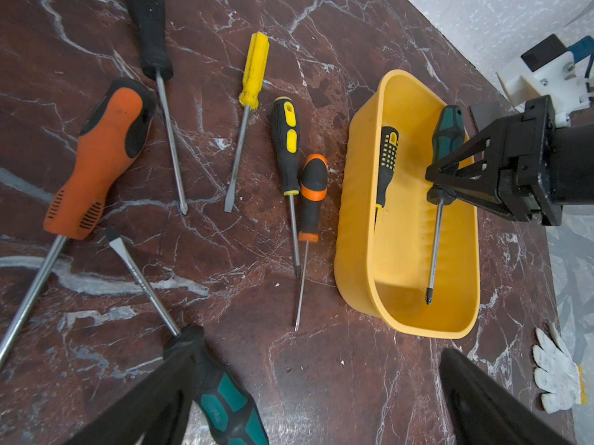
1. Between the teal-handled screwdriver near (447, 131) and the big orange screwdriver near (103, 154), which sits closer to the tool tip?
The big orange screwdriver.
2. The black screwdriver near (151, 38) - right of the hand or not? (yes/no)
No.
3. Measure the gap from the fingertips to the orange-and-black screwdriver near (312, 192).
Around 15.4 centimetres.
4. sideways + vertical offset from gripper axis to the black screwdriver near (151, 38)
Left: 11.8 centimetres; up: 11.7 centimetres.
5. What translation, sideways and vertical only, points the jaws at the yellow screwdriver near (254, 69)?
Left: 5.4 centimetres; up: 10.1 centimetres.
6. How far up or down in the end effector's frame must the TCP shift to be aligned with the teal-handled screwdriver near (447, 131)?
Up: 4.7 centimetres.
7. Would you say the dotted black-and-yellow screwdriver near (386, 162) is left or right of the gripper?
Right.
